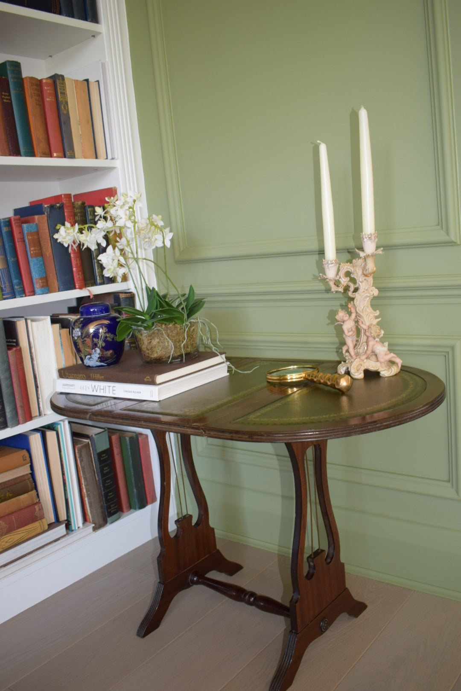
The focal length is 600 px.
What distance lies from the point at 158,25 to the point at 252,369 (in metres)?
1.19

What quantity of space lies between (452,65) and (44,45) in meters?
1.36

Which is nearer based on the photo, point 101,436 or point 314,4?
point 314,4

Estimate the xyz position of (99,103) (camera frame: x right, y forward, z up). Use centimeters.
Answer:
(-44, 202, 82)

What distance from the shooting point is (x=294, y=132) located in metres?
1.72

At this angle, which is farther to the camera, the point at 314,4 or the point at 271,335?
the point at 271,335

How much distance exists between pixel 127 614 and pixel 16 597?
351 mm

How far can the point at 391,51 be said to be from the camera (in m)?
1.50

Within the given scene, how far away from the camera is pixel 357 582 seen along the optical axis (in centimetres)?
180

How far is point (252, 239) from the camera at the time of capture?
6.15 ft

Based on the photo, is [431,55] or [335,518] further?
[335,518]

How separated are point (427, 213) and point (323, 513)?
82cm

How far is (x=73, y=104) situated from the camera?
1.94m

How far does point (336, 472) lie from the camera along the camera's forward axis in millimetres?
1846

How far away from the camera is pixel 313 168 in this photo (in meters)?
1.70

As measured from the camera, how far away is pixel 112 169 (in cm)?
210

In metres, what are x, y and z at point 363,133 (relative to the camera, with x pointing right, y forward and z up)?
(0.29, 1.32, 0.47)

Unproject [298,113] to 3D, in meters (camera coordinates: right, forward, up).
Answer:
(0.19, 1.70, 0.66)

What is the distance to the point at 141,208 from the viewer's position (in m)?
2.10

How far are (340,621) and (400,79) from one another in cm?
143

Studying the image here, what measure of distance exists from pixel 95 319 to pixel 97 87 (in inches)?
34.2
